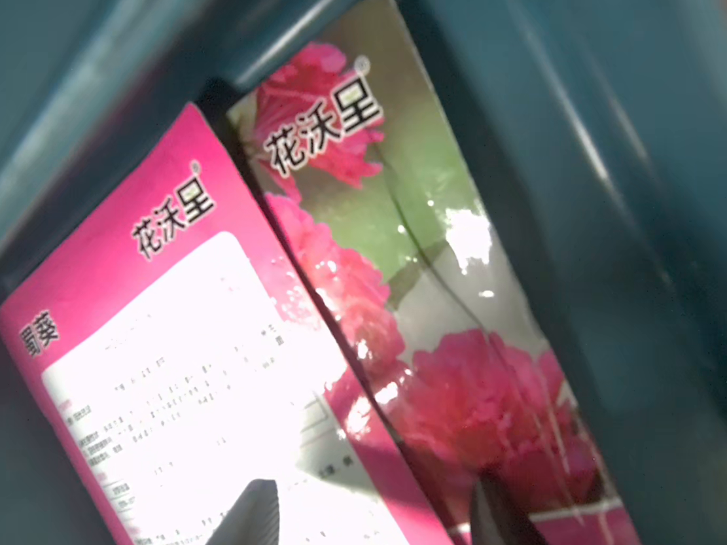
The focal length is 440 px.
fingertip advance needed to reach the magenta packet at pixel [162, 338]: 30 millimeters
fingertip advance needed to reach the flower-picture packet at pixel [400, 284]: 20 millimeters
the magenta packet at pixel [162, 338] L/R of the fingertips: left
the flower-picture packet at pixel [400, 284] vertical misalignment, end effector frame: up: 39 millimeters
